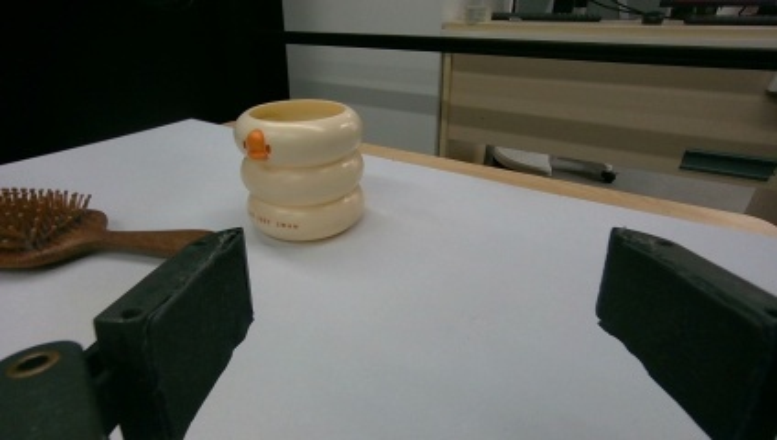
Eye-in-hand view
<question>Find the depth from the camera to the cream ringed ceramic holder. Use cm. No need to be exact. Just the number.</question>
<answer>29</answer>
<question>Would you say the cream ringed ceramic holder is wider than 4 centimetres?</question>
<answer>Yes.</answer>
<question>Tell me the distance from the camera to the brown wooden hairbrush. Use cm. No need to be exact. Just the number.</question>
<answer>30</answer>
